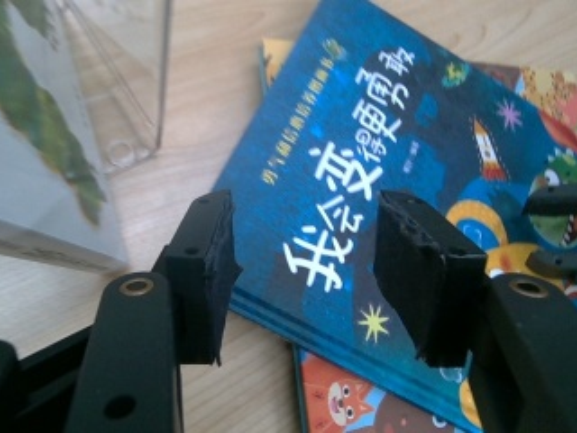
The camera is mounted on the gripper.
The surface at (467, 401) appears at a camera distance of 19.9 centimetres.
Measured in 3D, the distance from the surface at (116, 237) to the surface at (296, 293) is 8.9 centimetres.
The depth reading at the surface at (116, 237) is 17.8 centimetres.
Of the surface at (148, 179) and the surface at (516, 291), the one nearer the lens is the surface at (516, 291).
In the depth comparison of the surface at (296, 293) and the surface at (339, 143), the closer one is the surface at (296, 293).
